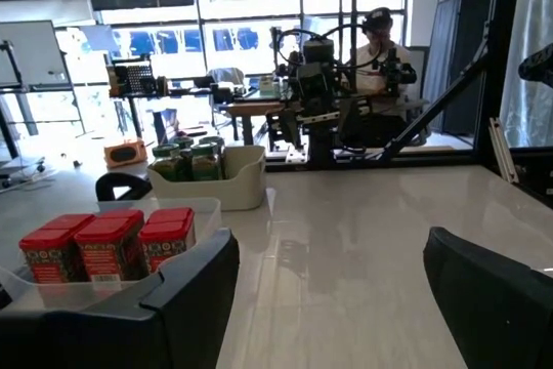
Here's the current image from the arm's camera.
### Is the fingertip distance to the red spice box located at [107, 240] shorter than 20 cm? Answer yes or no.
no

### In the picture from the camera on the wrist, what's the up/down difference between the red plastic-lidded box located at [49, 249] and the gripper's direction line? Reply in plain English.
Around 10.5 cm down, I think.

### Is the red plastic-lidded box located at [49, 249] left or right of the gripper, and by how much? Reply in plain English.
Approximately 24.8 cm to the left.

